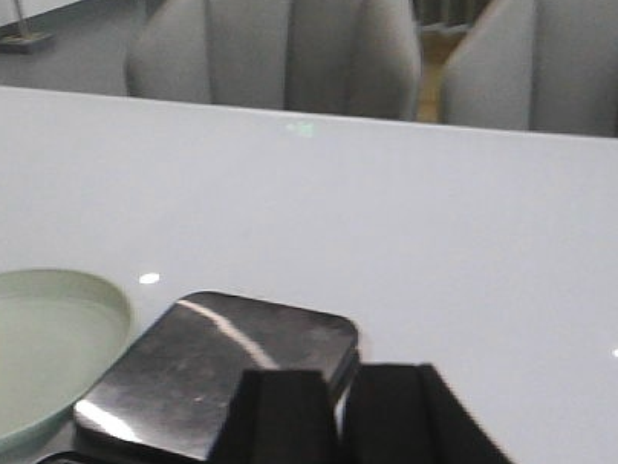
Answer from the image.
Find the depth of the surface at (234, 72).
The surface at (234, 72) sits about 129.4 centimetres away.
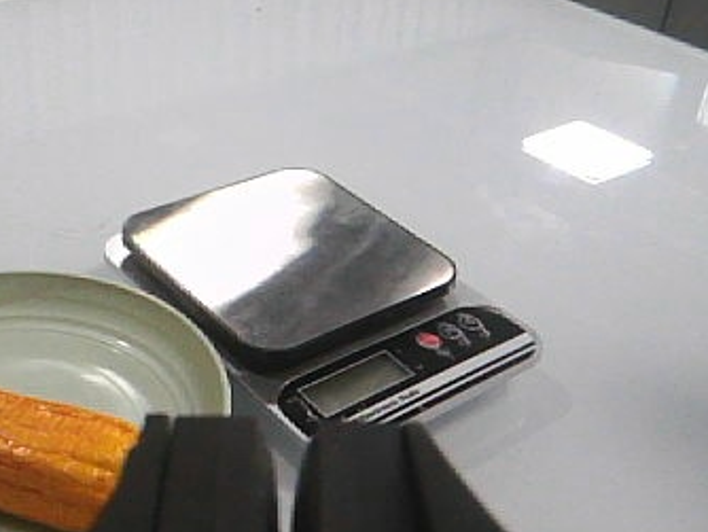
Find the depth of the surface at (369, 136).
The surface at (369, 136) sits about 76.1 centimetres away.
